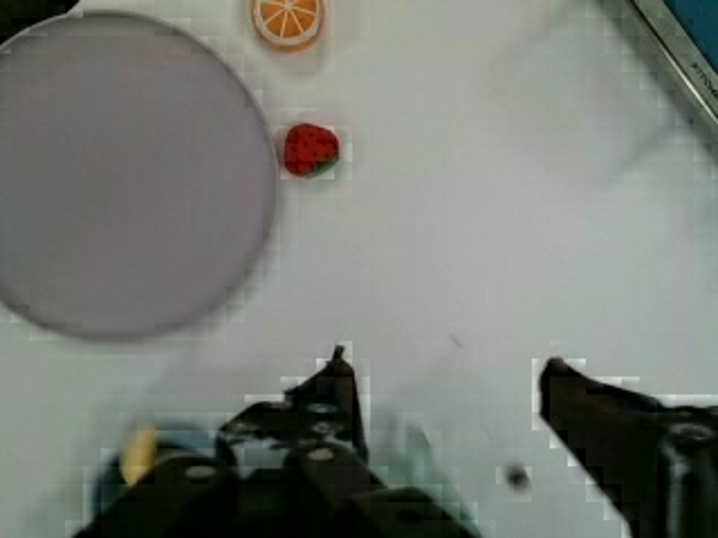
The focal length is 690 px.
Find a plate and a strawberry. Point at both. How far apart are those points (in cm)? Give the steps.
Plate: at (106, 173), depth ≈ 52.0 cm
Strawberry: at (310, 149), depth ≈ 53.6 cm
Gap in the image plane ≈ 15.4 cm
Depth gap = 53.6 - 52.0 = 1.6 cm
Total distance = √(gap in the image plane² + depth gap²) = √(15.4² + 1.6²) = 15.5 cm
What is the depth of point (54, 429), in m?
0.54
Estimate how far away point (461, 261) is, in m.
0.54
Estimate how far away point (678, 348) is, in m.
0.54
